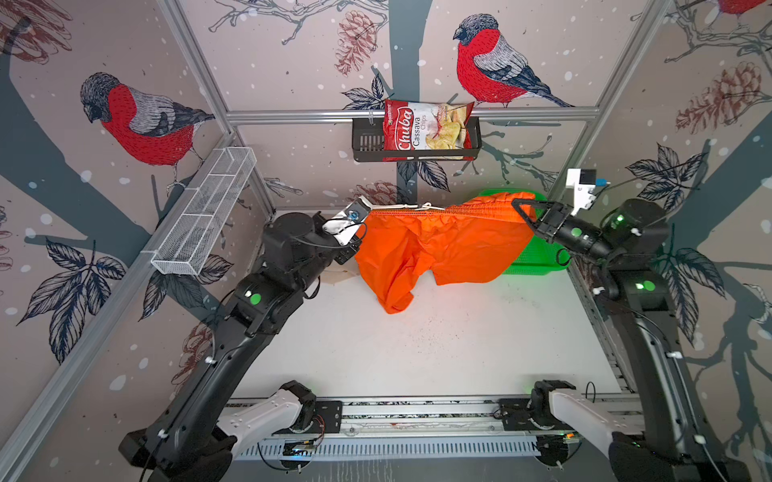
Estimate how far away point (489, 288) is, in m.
0.984
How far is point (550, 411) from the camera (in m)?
0.643
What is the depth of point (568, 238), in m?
0.515
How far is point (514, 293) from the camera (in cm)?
97.7
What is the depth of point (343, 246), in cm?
53.1
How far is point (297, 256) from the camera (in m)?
0.426
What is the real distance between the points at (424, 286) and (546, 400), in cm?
45.8
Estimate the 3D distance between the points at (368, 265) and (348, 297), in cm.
24.2
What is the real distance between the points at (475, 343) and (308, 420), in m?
0.497
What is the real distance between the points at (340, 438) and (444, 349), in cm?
35.3
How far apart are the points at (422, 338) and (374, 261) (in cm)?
28.9
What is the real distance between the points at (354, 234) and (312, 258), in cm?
9.5
